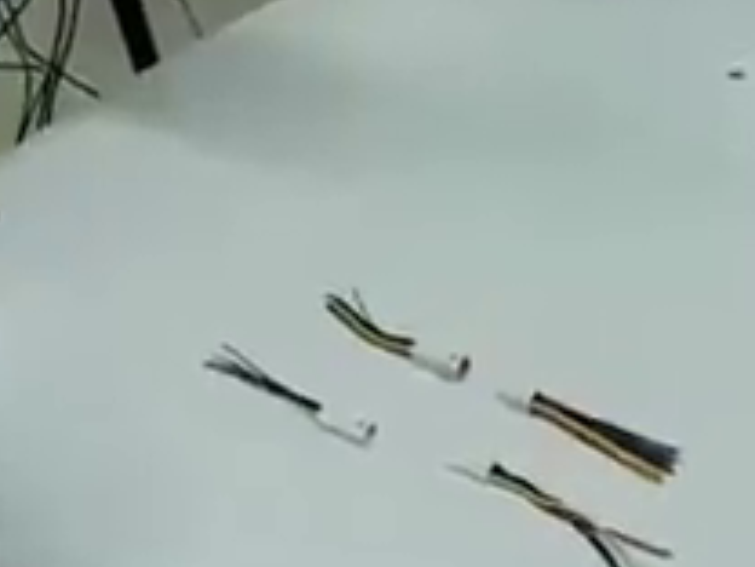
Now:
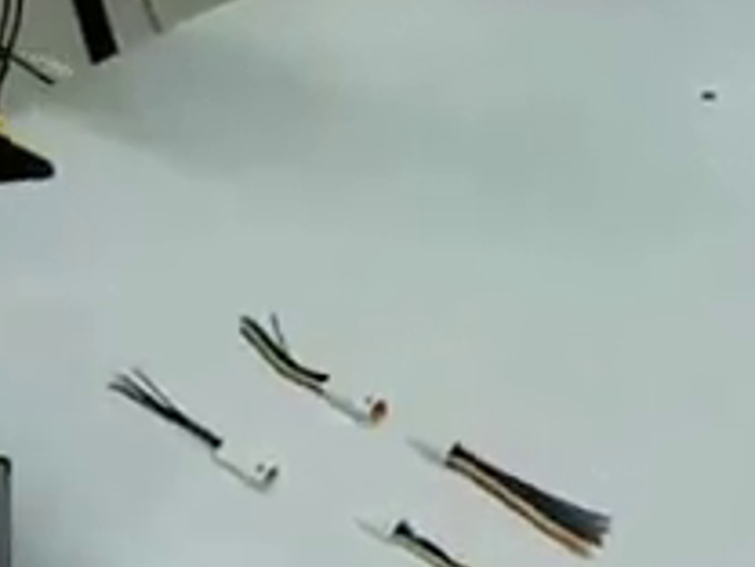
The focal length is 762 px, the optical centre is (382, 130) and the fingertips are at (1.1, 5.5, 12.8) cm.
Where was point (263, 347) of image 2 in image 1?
[348, 318]
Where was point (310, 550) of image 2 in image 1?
[407, 496]
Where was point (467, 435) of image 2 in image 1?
[544, 386]
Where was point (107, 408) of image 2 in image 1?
[205, 384]
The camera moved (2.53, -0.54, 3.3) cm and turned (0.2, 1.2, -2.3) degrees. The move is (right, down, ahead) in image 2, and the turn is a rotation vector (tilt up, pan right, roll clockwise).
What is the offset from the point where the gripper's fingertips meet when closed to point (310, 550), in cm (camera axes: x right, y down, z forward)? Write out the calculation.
Same point in image 1: (407, 496)
Lens distortion: too large to triangulate
Depth ≈ 24.3 cm
Right of the camera ≈ -2.6 cm
Down from the camera ≈ 15.1 cm
From the fingertips = (right, down, depth) - fingertips = (-2.6, 15.1, 24.3) - (1.1, 5.5, 12.8) = (-3.7, 9.6, 11.5) cm
Would closing now pinch that exact spot? no
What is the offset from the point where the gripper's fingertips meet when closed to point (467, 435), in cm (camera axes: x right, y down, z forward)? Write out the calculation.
Same point in image 1: (544, 386)
Lens distortion: too large to triangulate
Depth ≈ 28.0 cm
Right of the camera ≈ 3.3 cm
Down from the camera ≈ 11.9 cm
From the fingertips = (right, down, depth) - fingertips = (3.3, 11.9, 28.0) - (1.1, 5.5, 12.8) = (2.2, 6.4, 15.2) cm
Would closing now pinch that exact spot? no
